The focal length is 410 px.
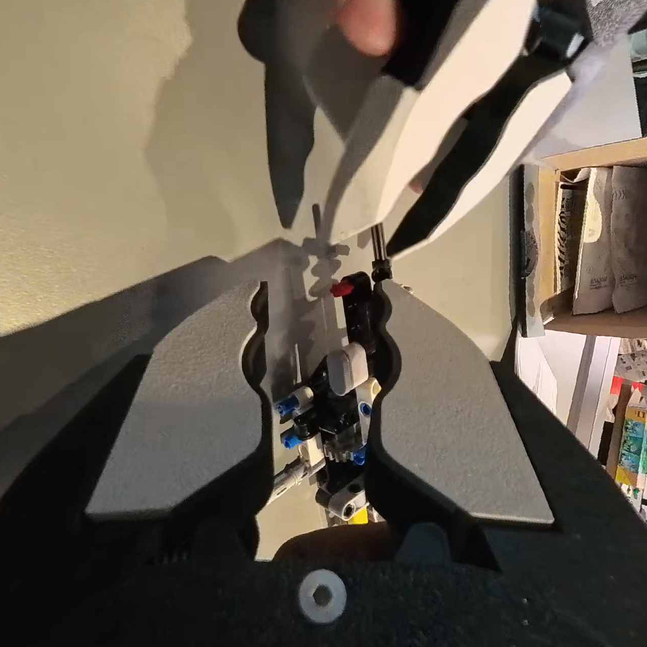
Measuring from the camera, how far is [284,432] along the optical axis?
0.547 ft

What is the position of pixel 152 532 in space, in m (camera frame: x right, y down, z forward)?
(-0.025, 0.031, 0.061)

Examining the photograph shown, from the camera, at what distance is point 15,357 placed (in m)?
0.107

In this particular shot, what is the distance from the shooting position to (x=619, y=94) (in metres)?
0.523

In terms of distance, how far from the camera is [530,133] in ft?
0.522

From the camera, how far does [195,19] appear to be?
0.430 ft

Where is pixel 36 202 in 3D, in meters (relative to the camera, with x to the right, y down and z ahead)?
(-0.076, -0.032, 0.107)

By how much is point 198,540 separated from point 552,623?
4.6 cm

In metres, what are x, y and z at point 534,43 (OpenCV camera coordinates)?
(0.075, -0.100, 0.144)

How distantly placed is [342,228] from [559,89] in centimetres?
9.7

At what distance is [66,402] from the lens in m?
0.116

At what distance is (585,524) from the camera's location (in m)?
0.063

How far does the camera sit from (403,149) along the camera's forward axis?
123 mm

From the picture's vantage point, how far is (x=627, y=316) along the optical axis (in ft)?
1.252
